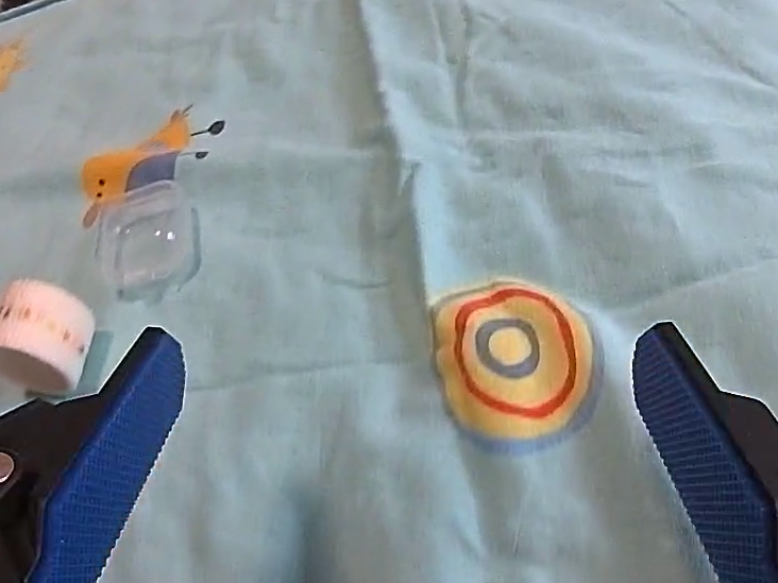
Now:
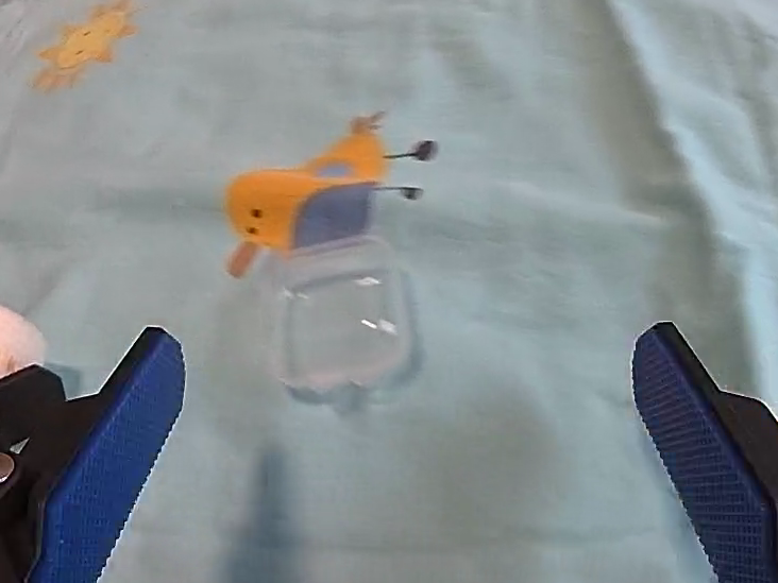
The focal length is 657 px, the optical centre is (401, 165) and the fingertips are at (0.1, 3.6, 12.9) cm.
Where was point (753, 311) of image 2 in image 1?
[422, 206]
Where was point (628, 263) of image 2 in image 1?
[344, 185]
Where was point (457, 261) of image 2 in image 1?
[230, 196]
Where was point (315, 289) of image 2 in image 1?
[136, 226]
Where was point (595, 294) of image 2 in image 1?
[320, 208]
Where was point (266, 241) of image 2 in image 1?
[107, 200]
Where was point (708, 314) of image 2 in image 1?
[391, 212]
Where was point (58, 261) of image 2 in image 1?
out of view
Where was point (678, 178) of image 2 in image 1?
[382, 122]
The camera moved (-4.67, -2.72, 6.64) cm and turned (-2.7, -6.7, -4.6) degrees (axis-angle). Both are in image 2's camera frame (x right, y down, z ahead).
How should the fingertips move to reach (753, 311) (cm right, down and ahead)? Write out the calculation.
Match in image 1: (422, 206)
Lens distortion: too large to triangulate
Estimated depth ≈ 12.6 cm
Right of the camera ≈ 7.7 cm
Down from the camera ≈ 3.2 cm
From the fingertips = (right, down, depth) − fingertips = (7.7, 3.2, 12.6) − (0.1, 3.6, 12.9) = (7.6, -0.4, -0.3) cm
Is that point where the fingertips would close? no
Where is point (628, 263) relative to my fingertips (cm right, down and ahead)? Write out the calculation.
Match in image 1: (344, 185)
Lens distortion: small
Corrected for the turn = (344, 185) rotated by (2.7, 6.7, 4.6) degrees = (421, 152)
Disparity in x = 421 − 628 = -207 px
Pixels from centre = 421 − 401 = 20 px
Depth = (focal length × move right − pixels from centre × move ahead) / disparity = (657 × (-4.67) − 20 × 6.64) / (-207) = (-3068.19 − 132.8) / (-207) = -3200.99 / (-207) = 15.5 cm
Right of the camera ≈ 5.6 cm
Down from the camera ≈ 2.4 cm
From the fingertips = (right, down, depth) − fingertips = (5.6, 2.4, 15.5) − (0.1, 3.6, 12.9) = (5.5, -1.2, 2.6) cm
Is that point where the fingertips would close? no
